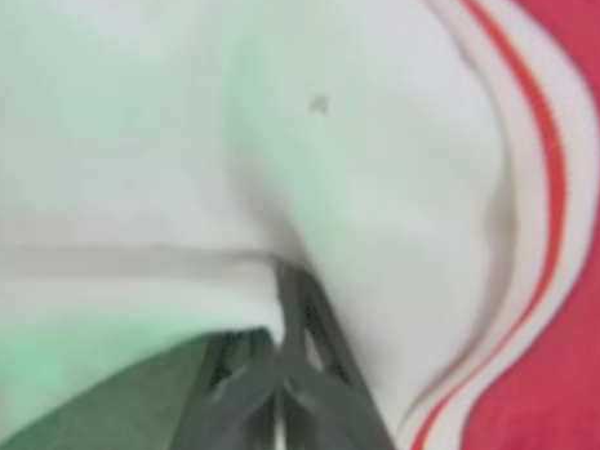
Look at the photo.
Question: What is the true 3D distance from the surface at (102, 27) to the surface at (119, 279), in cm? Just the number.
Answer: 3.5

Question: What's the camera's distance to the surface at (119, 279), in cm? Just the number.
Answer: 8.7

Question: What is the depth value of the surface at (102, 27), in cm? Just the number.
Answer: 8.4

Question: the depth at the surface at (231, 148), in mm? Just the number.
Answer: 91

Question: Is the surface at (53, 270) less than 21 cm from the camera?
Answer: yep

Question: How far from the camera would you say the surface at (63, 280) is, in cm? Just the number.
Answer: 8.5

